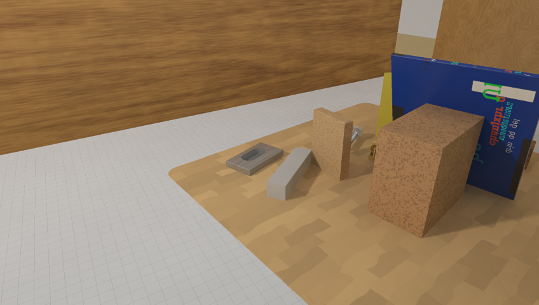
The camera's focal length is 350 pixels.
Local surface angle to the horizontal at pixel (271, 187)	90 deg
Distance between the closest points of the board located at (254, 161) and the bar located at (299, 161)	1.9 centimeters
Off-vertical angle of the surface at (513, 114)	18 deg
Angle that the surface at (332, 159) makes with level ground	90 deg
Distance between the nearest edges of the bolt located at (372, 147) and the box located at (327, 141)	4.8 centimeters
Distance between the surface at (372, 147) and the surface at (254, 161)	15.8 centimeters
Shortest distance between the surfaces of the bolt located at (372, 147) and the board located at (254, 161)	10.7 centimeters
